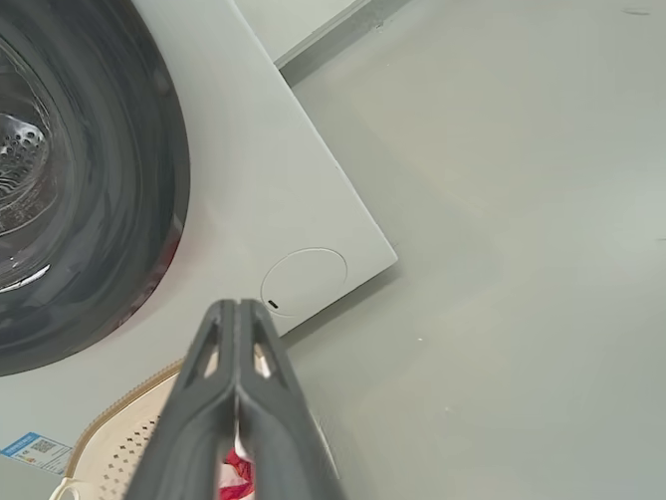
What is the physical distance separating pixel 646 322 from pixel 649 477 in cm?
14.7

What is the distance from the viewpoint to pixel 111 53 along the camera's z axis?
1.217ft

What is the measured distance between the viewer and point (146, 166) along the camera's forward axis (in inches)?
16.83

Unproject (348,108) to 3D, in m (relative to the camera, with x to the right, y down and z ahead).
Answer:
(0.027, -0.279, 1.016)

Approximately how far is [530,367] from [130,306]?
41.2cm

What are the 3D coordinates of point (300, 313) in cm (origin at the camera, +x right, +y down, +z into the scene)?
(-4.3, 8.2, 63.4)

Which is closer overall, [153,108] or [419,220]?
[153,108]

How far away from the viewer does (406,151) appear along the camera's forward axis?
32.84 inches

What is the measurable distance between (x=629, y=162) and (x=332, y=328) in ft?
1.292

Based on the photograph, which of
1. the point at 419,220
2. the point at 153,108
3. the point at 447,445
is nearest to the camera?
the point at 153,108

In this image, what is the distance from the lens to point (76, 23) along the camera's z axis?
35.3 cm

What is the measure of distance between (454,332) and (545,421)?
138 millimetres

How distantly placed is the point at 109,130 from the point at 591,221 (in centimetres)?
51.3

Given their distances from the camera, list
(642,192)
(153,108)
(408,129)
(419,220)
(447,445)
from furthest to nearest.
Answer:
1. (408,129)
2. (419,220)
3. (642,192)
4. (447,445)
5. (153,108)

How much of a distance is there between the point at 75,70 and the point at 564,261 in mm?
517

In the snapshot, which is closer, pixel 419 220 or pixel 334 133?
pixel 419 220

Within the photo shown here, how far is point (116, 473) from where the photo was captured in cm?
53.5

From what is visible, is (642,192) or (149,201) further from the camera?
(642,192)

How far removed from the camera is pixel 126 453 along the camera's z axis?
543 millimetres

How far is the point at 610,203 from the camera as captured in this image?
594mm

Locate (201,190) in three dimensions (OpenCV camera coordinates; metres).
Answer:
(-0.132, -0.060, 0.485)

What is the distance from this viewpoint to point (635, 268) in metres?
0.530

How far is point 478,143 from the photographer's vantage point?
29.92 inches
